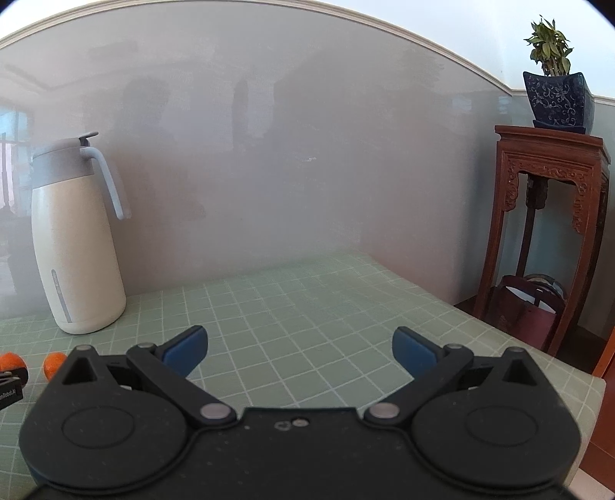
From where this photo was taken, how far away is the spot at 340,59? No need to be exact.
47 cm

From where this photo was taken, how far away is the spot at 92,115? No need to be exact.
32 cm

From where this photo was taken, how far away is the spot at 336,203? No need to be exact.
56 cm

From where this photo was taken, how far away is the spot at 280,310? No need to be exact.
38 cm

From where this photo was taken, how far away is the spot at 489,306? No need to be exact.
69 cm

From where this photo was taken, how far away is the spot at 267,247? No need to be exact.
52 cm

